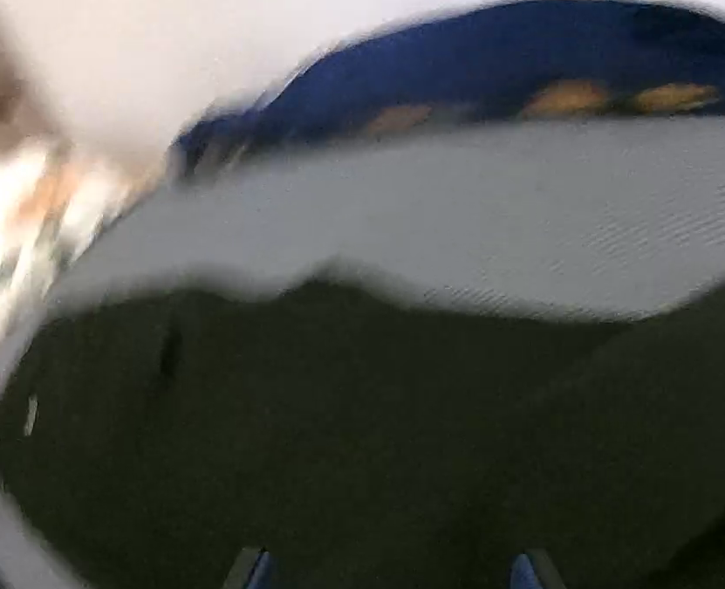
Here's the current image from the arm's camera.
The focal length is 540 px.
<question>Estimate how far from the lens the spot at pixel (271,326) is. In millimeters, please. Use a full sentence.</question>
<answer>From the viewpoint of this photo, the spot at pixel (271,326) is 327 millimeters away.</answer>
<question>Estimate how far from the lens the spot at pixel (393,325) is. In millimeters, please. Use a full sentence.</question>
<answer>From the viewpoint of this photo, the spot at pixel (393,325) is 285 millimeters away.</answer>
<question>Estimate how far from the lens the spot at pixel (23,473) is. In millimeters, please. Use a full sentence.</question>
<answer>From the viewpoint of this photo, the spot at pixel (23,473) is 327 millimeters away.</answer>
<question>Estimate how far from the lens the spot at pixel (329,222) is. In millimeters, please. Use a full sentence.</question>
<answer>From the viewpoint of this photo, the spot at pixel (329,222) is 450 millimeters away.</answer>
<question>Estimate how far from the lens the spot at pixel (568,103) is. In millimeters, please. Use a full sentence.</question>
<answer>From the viewpoint of this photo, the spot at pixel (568,103) is 447 millimeters away.</answer>
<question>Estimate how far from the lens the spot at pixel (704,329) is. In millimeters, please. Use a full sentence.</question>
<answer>From the viewpoint of this photo, the spot at pixel (704,329) is 172 millimeters away.</answer>
